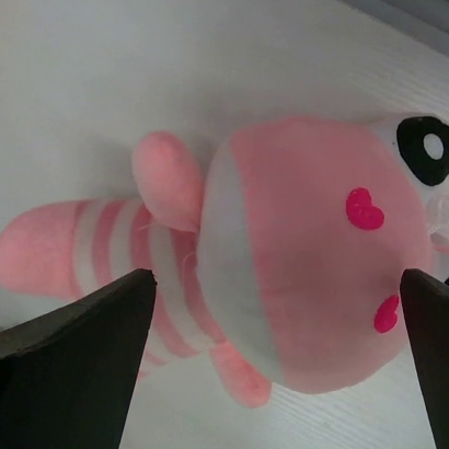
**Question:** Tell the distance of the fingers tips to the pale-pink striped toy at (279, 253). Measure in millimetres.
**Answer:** I estimate 10 mm.

